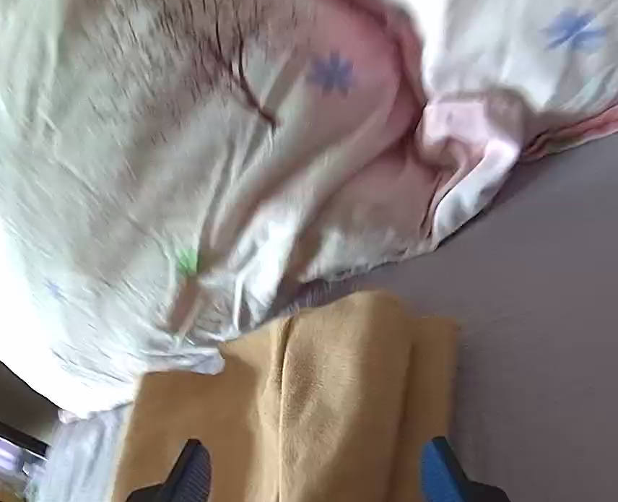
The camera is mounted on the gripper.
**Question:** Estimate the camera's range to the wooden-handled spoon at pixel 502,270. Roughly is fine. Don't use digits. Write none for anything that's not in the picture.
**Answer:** none

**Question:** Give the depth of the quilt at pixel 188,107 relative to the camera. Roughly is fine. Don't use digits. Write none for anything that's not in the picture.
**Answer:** Twenty-two centimetres.

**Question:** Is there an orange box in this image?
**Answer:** No.

